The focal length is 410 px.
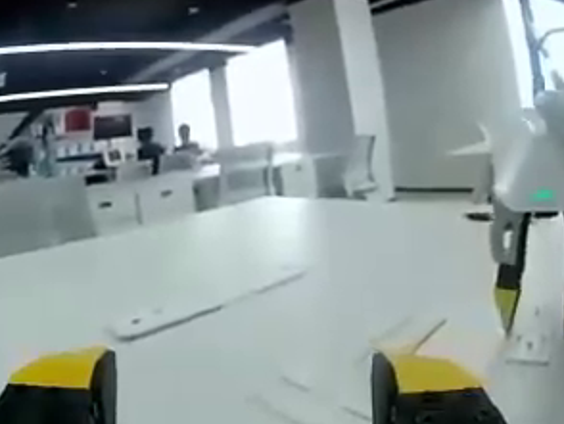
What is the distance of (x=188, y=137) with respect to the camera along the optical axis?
5583mm

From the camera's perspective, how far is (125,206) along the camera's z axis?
8.517 ft

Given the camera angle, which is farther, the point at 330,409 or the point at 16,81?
the point at 16,81

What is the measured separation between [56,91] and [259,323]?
236.94 inches

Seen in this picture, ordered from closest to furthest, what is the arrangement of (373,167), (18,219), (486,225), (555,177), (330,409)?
(555,177) → (330,409) → (486,225) → (18,219) → (373,167)

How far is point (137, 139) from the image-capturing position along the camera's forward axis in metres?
5.402

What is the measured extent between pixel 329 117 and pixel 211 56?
210.0 cm

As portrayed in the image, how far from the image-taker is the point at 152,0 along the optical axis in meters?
4.130

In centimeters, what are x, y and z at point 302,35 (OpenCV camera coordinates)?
(29.3, -224.3, 488.1)

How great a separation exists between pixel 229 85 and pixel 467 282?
573.1 centimetres

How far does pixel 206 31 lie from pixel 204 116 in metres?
1.227

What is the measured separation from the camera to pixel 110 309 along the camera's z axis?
0.501m

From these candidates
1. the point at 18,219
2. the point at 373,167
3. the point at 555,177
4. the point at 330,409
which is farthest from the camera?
the point at 373,167

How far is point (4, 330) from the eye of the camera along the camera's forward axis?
433 millimetres

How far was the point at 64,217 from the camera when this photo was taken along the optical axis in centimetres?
104.0

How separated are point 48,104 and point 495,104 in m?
6.231

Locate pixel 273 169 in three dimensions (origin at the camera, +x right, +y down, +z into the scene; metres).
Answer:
(-0.074, -0.372, 3.595)

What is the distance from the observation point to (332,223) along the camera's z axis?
35.04 inches

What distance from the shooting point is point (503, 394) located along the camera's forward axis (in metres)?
0.254

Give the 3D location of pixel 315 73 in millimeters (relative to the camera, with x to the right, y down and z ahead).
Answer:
(436, -1696, 4841)

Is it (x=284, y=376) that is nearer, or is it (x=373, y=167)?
(x=284, y=376)

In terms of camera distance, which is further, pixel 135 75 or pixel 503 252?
pixel 135 75

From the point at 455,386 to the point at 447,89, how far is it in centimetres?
549.7
